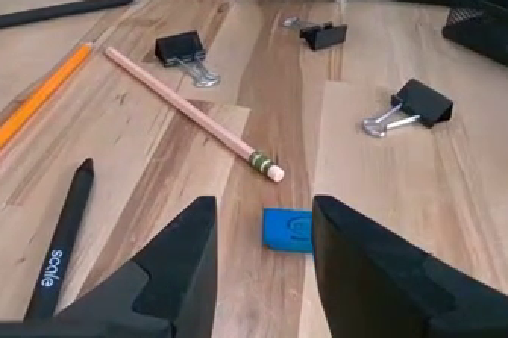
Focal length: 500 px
Operator: Which edge should a side-to-side scan start from, right or left, if the binder clip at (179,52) is meant to come ahead of the blue eraser?
Robot: Left
Operator: To shrink the gap between the blue eraser and the binder clip, which way in the picture should the blue eraser be slid, right or left?
Robot: Left
Operator: Rebuilding this photo as paper cutout layers, should the blue eraser be placed in front of the binder clip?
Robot: Yes
